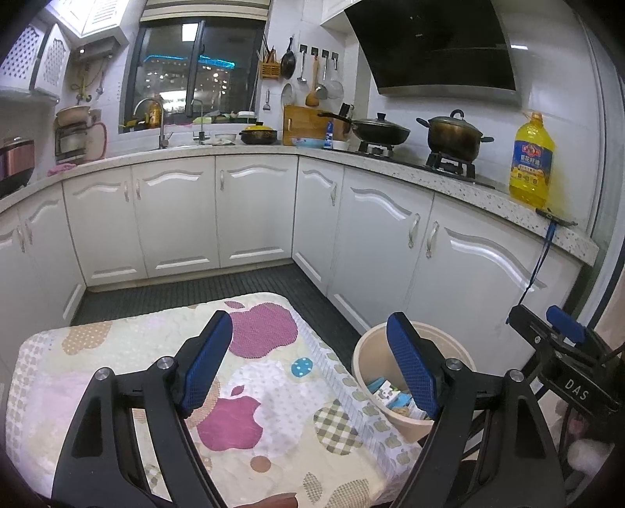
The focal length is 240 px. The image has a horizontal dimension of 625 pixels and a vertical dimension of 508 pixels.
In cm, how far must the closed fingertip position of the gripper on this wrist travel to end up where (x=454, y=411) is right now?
9.1

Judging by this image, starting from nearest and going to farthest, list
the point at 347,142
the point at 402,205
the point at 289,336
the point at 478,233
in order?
the point at 289,336
the point at 478,233
the point at 402,205
the point at 347,142

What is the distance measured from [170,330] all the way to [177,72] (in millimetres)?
1920

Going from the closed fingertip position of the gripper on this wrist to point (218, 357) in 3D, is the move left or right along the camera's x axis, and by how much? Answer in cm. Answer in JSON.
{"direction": "left", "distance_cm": 3.8}

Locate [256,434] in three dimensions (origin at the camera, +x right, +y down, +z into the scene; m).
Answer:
(-0.057, 0.197, 0.210)

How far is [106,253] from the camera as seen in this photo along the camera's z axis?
3.293ft

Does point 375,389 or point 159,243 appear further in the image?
point 159,243

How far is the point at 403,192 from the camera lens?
680 millimetres

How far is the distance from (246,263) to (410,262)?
1029 millimetres

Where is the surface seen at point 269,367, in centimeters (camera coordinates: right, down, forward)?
(-5.3, 15.1, 30.4)

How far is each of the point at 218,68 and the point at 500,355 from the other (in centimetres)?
223.6

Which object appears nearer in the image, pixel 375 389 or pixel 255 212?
pixel 375 389

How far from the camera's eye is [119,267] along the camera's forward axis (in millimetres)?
1080

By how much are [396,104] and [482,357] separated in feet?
4.672

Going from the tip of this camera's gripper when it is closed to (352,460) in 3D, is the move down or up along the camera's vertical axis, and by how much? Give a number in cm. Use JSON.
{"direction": "down", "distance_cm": 18.2}

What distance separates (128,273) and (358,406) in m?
1.405

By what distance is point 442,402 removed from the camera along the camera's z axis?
5.9 centimetres

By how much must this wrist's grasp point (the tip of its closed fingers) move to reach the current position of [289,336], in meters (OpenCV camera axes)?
(-0.029, 0.089, 0.230)

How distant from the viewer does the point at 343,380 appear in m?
0.290

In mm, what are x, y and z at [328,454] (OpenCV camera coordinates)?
(22, 212, 194)

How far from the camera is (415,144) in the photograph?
116.6 cm

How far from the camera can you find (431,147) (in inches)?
30.44

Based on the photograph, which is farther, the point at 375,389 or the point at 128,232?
the point at 128,232

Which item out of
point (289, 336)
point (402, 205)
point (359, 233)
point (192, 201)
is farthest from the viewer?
point (192, 201)

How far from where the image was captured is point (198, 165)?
106.9 cm

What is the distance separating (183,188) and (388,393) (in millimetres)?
1221

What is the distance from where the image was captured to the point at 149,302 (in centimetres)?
109.8
